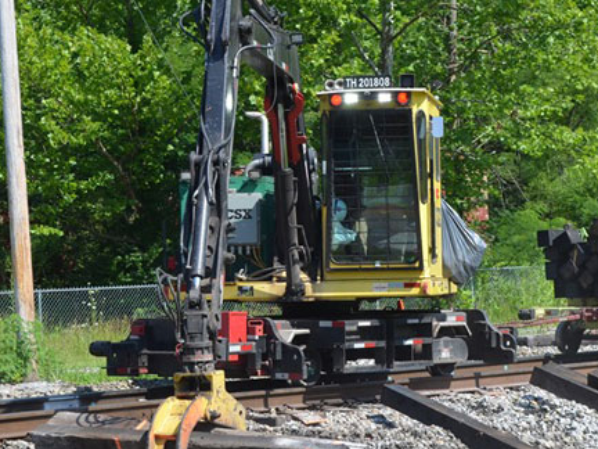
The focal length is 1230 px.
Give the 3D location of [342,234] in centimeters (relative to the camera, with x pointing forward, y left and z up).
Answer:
(1471, -52, -12)

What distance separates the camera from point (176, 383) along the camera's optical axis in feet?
35.2

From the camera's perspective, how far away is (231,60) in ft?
40.3

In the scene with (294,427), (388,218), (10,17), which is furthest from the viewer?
(10,17)

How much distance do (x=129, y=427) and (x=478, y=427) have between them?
3.29m

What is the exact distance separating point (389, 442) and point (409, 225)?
12.1ft

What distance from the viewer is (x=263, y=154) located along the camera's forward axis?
51.7 feet

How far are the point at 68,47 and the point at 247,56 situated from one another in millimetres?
16825

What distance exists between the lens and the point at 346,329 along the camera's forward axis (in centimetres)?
1471

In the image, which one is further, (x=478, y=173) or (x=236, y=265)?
(x=478, y=173)

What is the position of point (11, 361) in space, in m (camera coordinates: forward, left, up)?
(18.40, 4.27, -2.03)

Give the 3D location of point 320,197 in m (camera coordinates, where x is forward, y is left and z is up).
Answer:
(15.26, -0.27, 0.34)

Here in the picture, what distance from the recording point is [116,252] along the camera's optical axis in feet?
112

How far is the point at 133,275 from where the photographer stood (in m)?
33.4

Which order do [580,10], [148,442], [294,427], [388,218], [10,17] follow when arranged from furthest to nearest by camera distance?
[580,10] > [10,17] > [388,218] > [294,427] > [148,442]

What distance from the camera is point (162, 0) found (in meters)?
31.1

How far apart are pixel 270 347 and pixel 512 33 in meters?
15.4

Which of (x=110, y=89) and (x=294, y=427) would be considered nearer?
(x=294, y=427)

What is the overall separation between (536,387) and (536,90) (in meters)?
13.8

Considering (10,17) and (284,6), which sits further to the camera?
(284,6)

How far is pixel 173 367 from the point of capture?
46.2 ft

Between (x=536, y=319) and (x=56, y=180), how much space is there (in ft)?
45.5

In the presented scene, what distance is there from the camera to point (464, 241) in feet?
51.8
